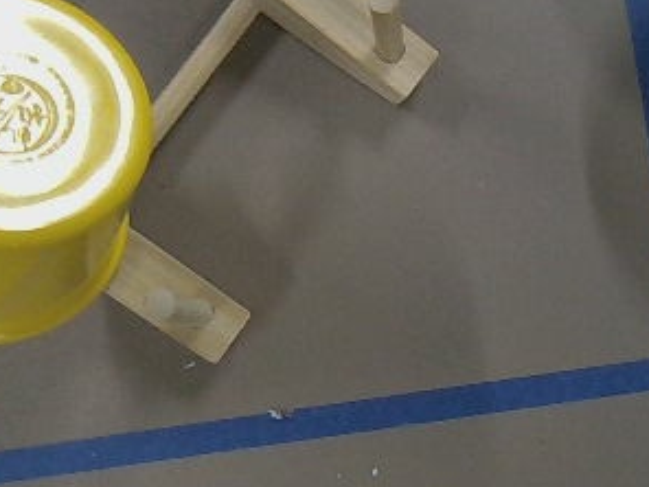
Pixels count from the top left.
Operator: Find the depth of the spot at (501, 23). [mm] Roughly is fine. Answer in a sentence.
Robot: The camera depth at the spot at (501, 23) is 333 mm.
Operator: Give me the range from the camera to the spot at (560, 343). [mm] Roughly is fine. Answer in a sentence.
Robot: The spot at (560, 343) sits 319 mm from the camera.
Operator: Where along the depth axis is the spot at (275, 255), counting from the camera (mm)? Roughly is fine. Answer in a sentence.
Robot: In camera coordinates, the spot at (275, 255) has a depth of 333 mm.
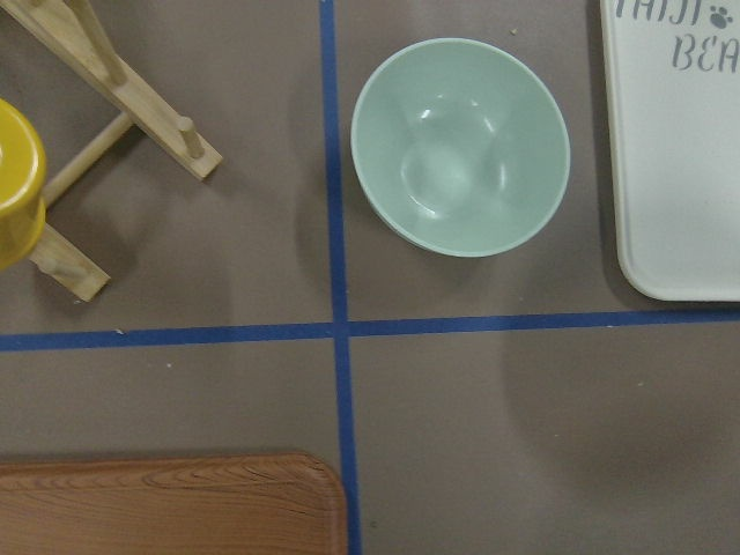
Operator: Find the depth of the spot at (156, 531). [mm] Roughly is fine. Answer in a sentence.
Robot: The camera depth at the spot at (156, 531) is 308 mm.
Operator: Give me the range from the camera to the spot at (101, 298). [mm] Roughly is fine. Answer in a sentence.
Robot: The spot at (101, 298) sits 331 mm from the camera.
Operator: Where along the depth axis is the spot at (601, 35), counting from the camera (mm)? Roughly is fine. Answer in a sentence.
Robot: In camera coordinates, the spot at (601, 35) has a depth of 401 mm.
